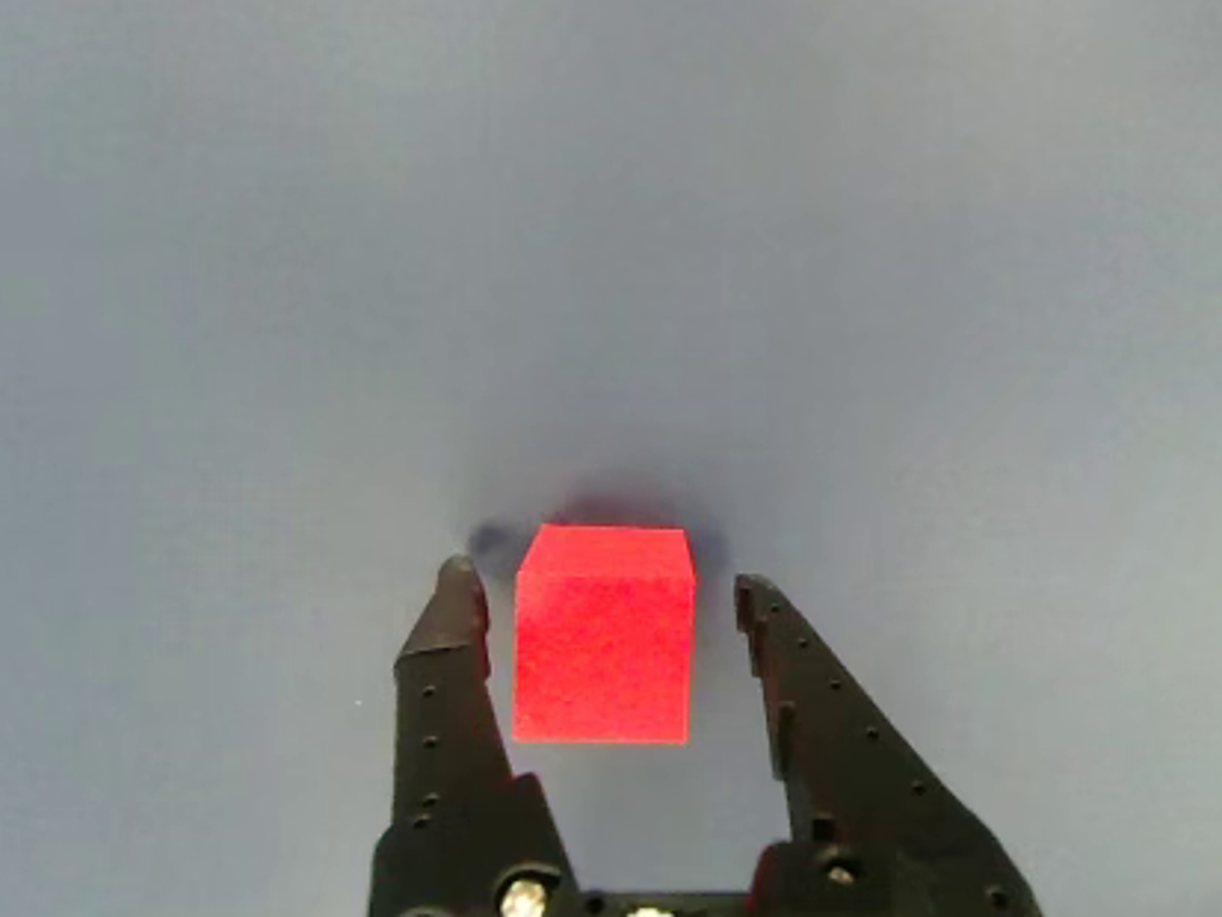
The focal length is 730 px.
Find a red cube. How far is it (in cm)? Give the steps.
Pixel: (605, 593)
Endpoints: (515, 632), (690, 637)
Size in pixels = √((690 − 515)² + (637 − 632)²) = 175 px
True size ≈ 3.1 cm
Depth = focal length × true size ÷ size in pixels = 730 × 3.1 ÷ 175 = 12.9 cm
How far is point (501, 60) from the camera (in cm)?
15.4
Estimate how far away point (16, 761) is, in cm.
15.9
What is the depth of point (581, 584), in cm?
12.8
